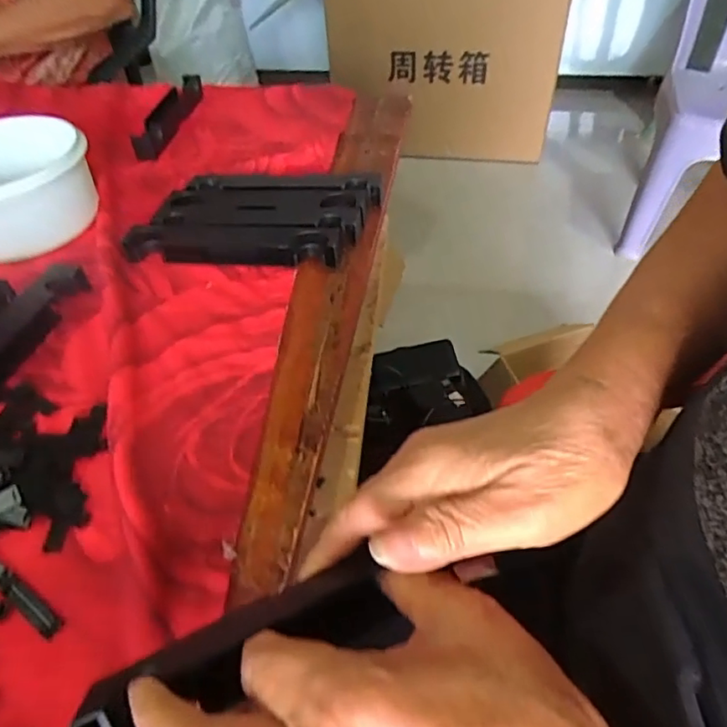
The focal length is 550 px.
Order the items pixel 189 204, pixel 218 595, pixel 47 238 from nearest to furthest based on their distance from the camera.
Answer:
1. pixel 218 595
2. pixel 189 204
3. pixel 47 238

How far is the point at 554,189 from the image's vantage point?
1546 millimetres

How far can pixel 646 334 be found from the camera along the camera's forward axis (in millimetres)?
240

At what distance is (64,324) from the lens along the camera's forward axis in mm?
453

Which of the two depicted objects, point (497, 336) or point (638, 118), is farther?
point (638, 118)

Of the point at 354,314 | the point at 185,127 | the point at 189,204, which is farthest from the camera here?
the point at 185,127

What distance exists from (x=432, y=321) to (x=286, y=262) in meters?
0.826

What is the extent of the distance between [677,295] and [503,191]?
4.429ft

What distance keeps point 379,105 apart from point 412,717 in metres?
0.723

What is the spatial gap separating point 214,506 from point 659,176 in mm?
1121

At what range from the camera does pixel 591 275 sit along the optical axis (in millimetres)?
1283

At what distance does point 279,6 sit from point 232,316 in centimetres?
143.0

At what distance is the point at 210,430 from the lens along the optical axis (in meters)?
0.374

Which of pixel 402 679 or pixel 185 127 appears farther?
pixel 185 127

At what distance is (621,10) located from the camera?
219.4cm

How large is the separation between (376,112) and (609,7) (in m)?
1.862

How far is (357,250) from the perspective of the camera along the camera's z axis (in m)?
0.499

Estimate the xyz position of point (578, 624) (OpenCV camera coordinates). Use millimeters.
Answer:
(99, 121, 255)

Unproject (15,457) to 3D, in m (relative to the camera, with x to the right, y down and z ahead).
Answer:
(-0.223, 0.060, 0.354)

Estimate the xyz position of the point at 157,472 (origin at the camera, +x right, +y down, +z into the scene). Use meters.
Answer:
(-0.130, 0.069, 0.350)

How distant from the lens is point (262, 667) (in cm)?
18.8

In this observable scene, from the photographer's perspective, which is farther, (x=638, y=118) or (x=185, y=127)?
(x=638, y=118)

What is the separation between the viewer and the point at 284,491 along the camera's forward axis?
1.115 feet
